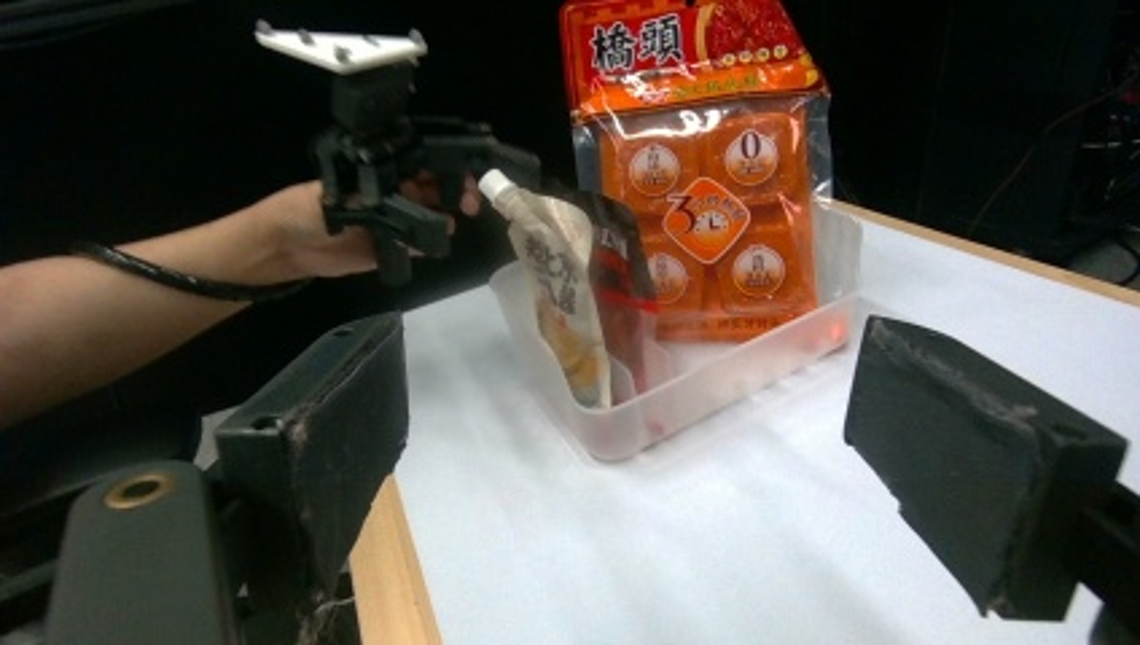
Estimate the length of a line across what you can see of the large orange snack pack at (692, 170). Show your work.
Physical size ≈ 17.9 cm
Opposite edges: (579, 170), (829, 170)
Size in the image = 829 − 579 = 250 px
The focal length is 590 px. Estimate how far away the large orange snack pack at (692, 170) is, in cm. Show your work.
Depth = focal length × physical size / size in the image = 590 × 17.9 / 250 = 42.2 cm
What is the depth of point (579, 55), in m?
0.44
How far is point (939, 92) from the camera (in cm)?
135.0
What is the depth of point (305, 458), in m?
0.06
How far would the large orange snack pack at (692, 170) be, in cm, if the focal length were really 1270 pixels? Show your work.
Depth = focal length × physical size / size in the image = 1270 × 17.9 / 250 = 90.9 cm
